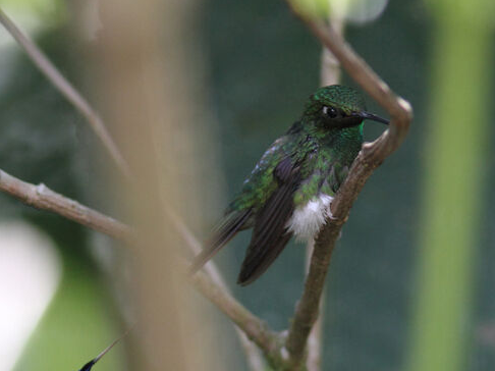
the perched hummingbird at column 293, row 180 width (centimetres): 3
further back: the thin twig at column 315, row 334 or the perched hummingbird at column 293, row 180: perched hummingbird
